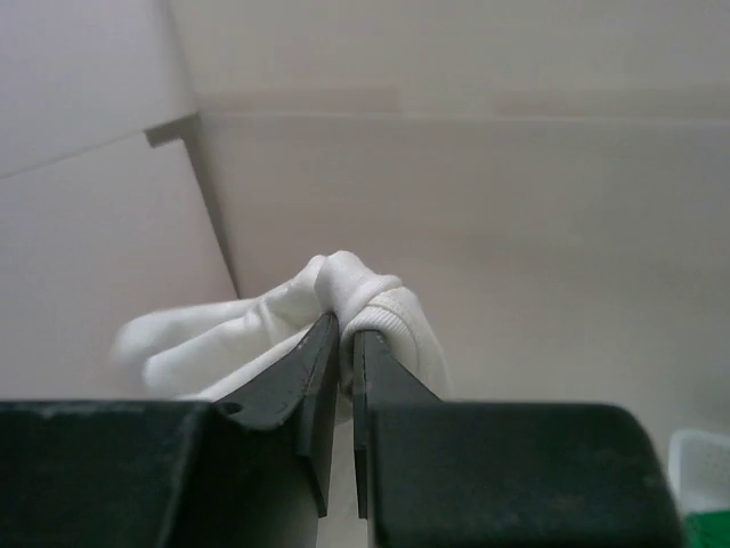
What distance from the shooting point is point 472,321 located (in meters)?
0.771

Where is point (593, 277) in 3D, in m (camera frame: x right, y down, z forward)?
(0.325, -0.004, 0.631)

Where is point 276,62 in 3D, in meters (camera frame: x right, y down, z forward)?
(-0.138, -0.339, 0.688)

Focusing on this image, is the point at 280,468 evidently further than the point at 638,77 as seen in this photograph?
No

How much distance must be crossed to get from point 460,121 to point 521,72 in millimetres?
97

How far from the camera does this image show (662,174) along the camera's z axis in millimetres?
532

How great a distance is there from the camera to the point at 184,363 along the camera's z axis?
174 millimetres

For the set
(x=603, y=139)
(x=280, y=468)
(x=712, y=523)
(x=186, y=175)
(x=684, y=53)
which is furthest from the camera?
(x=186, y=175)

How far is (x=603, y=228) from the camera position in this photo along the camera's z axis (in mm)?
593

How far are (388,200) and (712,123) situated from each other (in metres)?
0.422

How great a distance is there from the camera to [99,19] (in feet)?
2.081

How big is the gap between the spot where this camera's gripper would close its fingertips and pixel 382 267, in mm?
657

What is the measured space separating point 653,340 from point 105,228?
846 mm

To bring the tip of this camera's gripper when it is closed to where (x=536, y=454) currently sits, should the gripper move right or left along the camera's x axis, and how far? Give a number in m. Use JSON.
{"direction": "right", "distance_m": 0.019}

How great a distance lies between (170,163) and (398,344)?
0.793 metres

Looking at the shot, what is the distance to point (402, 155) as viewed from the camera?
67.5 centimetres

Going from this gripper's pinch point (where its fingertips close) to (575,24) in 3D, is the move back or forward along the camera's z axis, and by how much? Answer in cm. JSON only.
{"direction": "forward", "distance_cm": 34.6}

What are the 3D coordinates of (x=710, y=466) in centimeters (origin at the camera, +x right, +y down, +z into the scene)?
(51.8, 27.9, 66.4)

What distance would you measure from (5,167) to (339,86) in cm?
45.3

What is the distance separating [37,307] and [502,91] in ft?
2.301

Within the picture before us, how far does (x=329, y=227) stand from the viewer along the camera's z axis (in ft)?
2.664

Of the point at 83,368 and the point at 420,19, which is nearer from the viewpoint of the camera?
the point at 420,19

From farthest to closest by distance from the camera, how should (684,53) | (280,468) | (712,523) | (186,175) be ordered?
(186,175)
(712,523)
(684,53)
(280,468)

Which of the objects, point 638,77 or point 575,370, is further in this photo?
point 575,370

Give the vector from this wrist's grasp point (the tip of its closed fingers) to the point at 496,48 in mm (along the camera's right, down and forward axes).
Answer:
(167, -301, 393)

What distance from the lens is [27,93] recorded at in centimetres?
56.7

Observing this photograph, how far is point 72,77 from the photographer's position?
61.4cm
